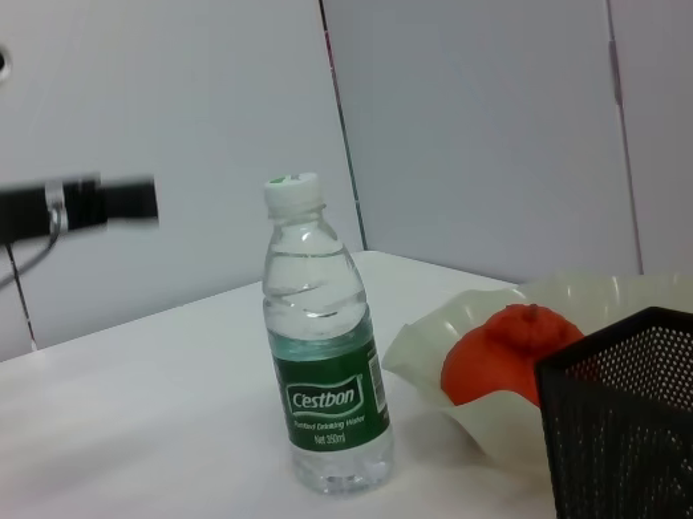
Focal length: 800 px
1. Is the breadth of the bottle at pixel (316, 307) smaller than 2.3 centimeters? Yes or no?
No.
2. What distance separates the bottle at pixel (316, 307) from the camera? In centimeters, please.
It's about 43.0 centimeters away.
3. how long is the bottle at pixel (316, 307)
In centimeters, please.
Around 17.6 centimeters, longest side.
